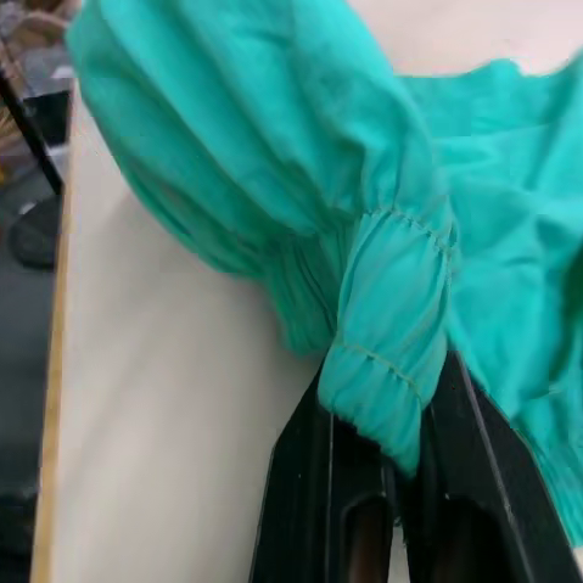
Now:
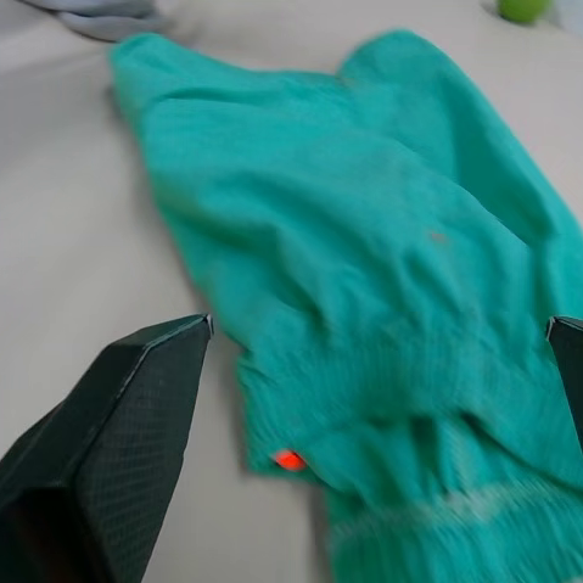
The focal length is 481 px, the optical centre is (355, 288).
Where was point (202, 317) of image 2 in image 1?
on the gripper
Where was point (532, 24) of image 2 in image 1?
out of view
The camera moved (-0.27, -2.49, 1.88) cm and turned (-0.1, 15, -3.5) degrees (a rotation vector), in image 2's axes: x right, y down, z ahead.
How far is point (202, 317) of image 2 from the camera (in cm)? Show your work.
In image 1: it moves with the camera, so can't triangulate
Depth by eye: about 10.1 cm
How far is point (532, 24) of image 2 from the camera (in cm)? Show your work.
In image 1: out of view, so can't triangulate
Depth by eye: about 67.3 cm
